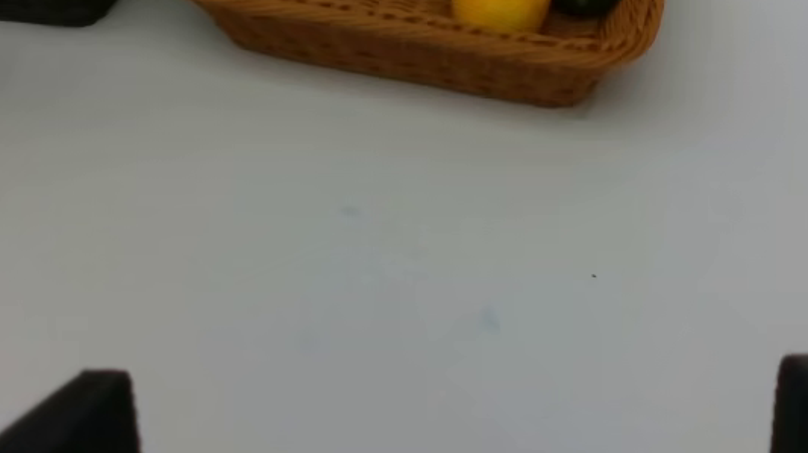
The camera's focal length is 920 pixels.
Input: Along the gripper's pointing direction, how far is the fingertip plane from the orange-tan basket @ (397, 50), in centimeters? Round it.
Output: 44
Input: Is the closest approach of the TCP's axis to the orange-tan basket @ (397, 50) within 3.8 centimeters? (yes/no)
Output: No.
